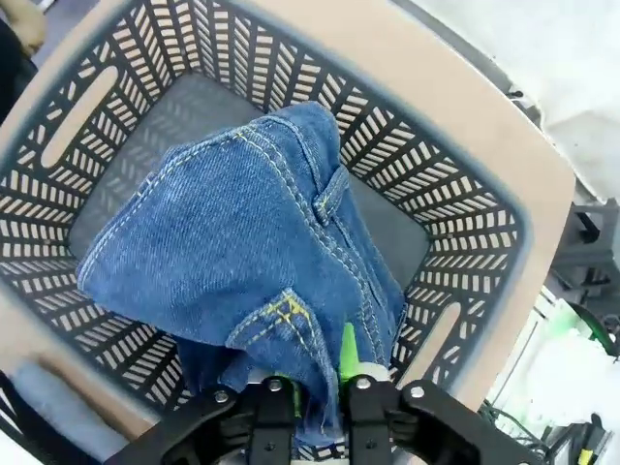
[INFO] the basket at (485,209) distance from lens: 22.0 centimetres
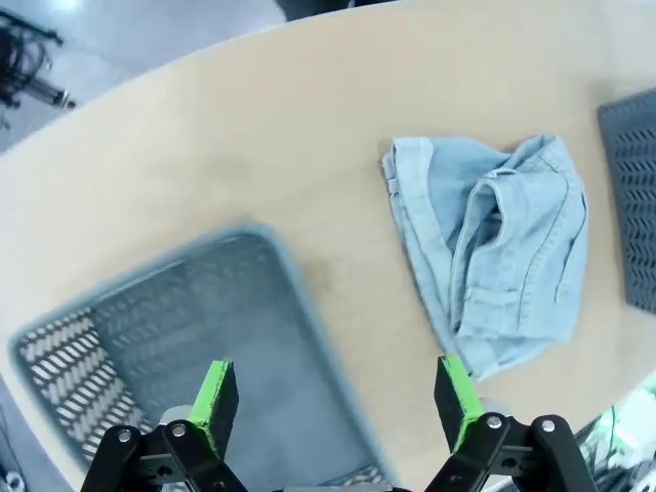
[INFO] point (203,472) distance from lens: 7.8 centimetres
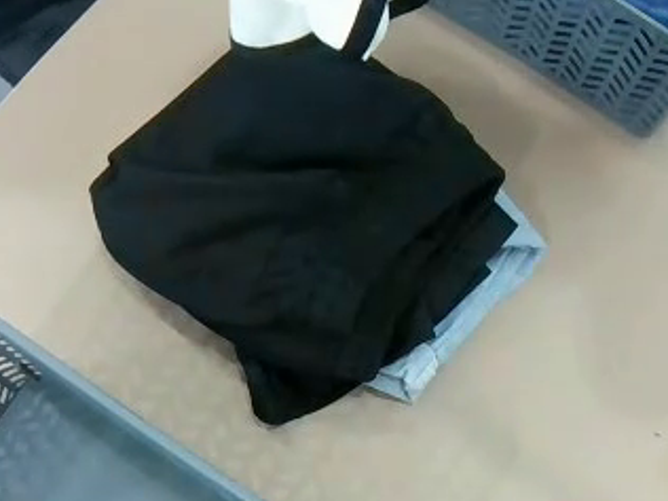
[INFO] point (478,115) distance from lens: 57.2 centimetres
